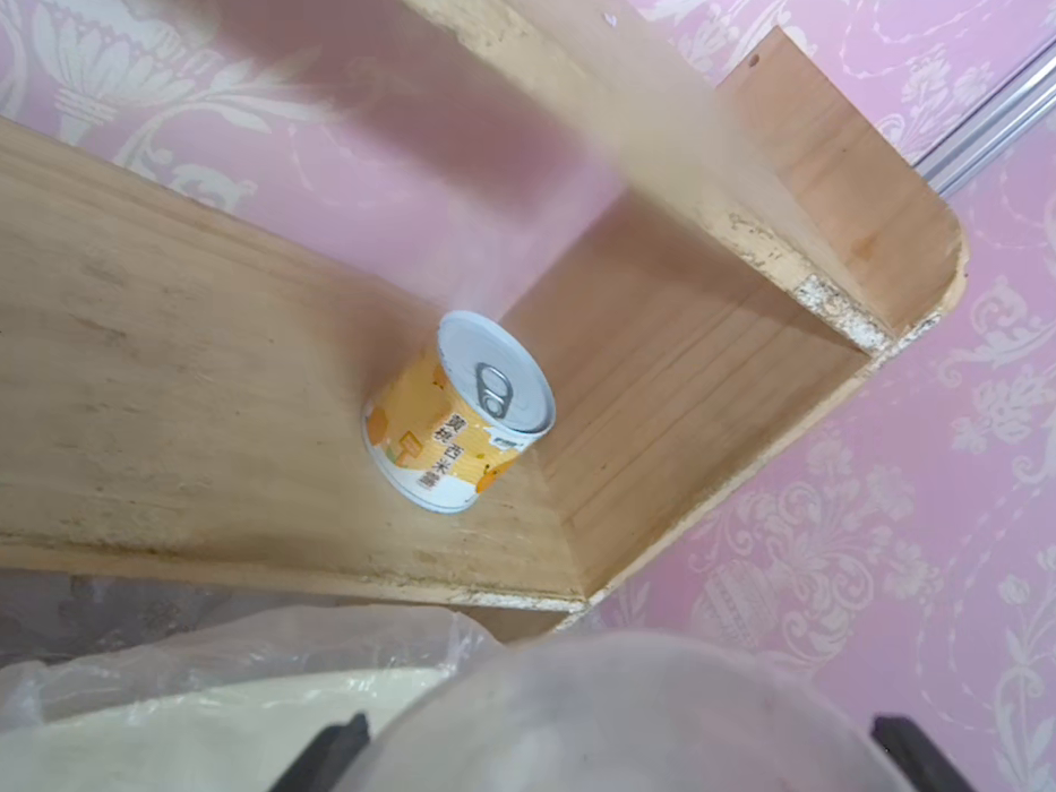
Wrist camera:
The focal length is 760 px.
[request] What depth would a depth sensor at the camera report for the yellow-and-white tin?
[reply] about 35.1 cm
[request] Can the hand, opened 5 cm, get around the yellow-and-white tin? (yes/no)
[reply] no
